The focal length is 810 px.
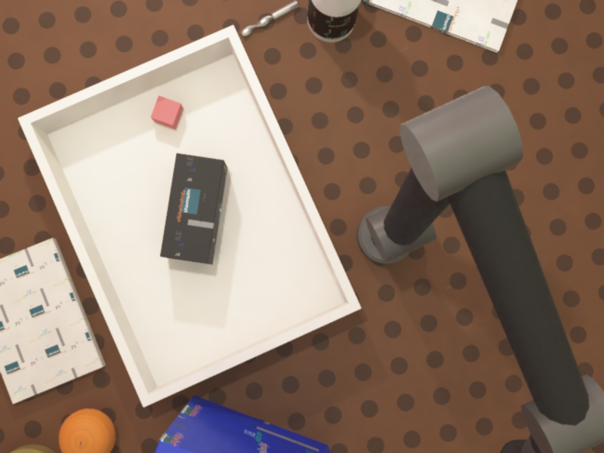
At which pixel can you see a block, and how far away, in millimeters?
[167, 112], 1072 millimeters

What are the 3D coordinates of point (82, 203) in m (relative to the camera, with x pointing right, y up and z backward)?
(-0.298, 0.031, -1.093)

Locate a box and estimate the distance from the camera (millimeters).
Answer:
[194, 208], 1025 millimeters

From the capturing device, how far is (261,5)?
1.120m

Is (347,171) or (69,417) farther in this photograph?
(347,171)

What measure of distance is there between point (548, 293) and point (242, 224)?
547 mm

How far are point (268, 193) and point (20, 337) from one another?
1.248ft

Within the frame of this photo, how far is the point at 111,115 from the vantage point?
1102mm

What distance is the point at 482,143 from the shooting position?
52.8 cm

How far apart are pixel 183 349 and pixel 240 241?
16.5cm

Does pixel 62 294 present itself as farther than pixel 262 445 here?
Yes

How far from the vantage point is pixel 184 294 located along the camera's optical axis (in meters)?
1.088

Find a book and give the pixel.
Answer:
[42,323]

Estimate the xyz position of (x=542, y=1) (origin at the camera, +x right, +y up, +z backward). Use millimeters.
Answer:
(337, 316, -1129)

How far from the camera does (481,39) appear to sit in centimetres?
111.4

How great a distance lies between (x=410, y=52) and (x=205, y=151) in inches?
12.42

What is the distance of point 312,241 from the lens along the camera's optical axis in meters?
1.097

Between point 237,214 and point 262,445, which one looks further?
point 237,214

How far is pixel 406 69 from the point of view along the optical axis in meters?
1.119

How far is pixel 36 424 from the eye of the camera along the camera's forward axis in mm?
1075
